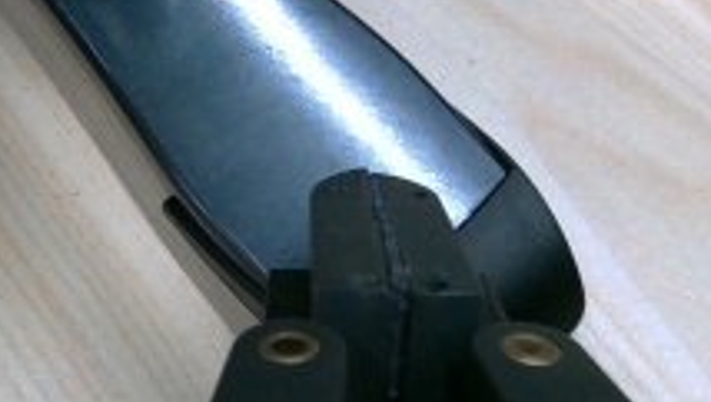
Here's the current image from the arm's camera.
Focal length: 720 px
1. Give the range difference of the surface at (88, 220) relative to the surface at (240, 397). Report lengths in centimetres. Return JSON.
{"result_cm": 6.7}
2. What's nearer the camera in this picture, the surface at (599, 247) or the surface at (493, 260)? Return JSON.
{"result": "surface at (493, 260)"}
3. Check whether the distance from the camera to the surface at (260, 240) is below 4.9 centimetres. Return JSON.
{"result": false}
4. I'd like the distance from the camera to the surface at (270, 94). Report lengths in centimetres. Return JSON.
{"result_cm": 12.5}
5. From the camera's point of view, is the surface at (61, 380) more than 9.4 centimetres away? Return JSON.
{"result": true}
